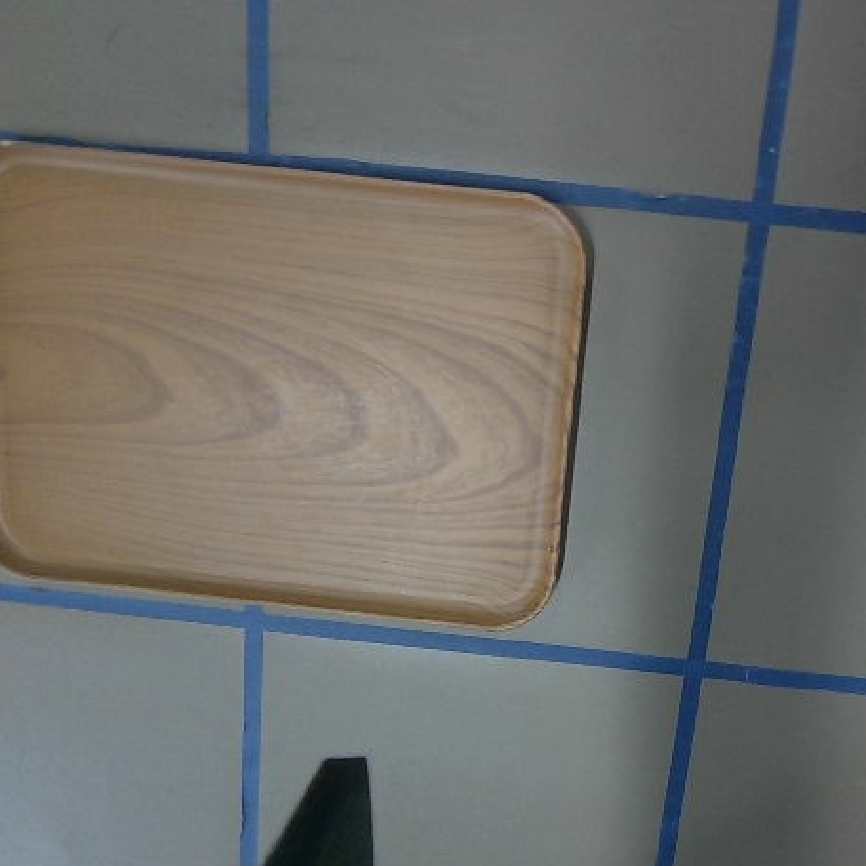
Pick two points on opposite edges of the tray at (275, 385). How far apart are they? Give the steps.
Actual size ≈ 22.5 cm
Edge pixels: (232, 597), (278, 171)
Size in pixels = √((278 - 232)² + (597 - 171)²) = 428 px
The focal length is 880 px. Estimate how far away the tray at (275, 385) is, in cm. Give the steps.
Depth = focal length · actual size / size in pixels = 880 · 22.5 / 428 = 46.3 cm
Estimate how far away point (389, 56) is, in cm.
41.5
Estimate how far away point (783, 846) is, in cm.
51.0
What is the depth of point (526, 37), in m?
0.411
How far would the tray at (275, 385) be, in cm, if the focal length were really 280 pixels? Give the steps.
Depth = focal length · actual size / size in pixels = 280 · 22.5 / 428 = 14.7 cm
